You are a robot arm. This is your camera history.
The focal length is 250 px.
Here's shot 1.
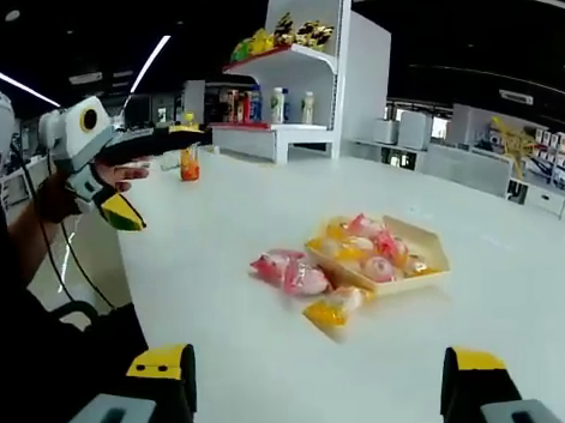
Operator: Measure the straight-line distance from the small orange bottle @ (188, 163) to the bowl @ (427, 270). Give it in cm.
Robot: 72.5 centimeters.
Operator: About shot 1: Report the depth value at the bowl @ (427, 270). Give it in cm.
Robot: 27.3 centimeters.
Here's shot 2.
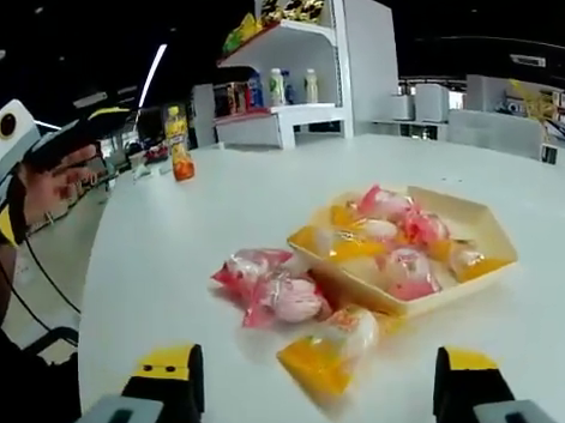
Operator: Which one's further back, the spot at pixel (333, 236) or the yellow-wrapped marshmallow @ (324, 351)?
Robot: The spot at pixel (333, 236).
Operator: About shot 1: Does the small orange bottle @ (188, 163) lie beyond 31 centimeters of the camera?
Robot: Yes.
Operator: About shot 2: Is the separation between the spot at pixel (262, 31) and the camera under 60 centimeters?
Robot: No.
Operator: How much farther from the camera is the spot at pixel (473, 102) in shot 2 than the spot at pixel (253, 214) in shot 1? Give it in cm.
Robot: 400.6 centimeters.
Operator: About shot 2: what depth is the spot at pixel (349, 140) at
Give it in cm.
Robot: 100.1 centimeters.
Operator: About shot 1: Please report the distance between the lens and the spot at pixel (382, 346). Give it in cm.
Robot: 20.2 centimeters.
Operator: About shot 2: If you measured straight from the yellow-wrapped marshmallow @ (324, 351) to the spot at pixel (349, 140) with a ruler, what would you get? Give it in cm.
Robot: 98.9 centimeters.
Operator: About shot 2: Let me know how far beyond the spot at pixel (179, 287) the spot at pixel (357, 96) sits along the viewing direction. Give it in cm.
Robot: 225.1 centimeters.
